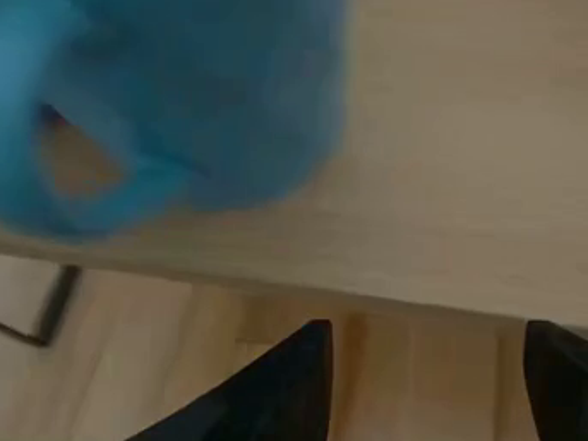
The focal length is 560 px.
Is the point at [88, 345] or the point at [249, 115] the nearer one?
point at [249, 115]
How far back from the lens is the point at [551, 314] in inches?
5
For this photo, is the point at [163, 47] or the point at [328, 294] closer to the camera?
point at [163, 47]
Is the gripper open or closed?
The gripper is open, with a gap between its two fingers.
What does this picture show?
A blurry blue mug with a handle sits on a light wooden surface, with a wooden floor below and two dark gripper fingers at the bottom edge.
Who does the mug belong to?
I can't tell from the photo who owns it.
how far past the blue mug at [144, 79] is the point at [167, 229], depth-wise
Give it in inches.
2
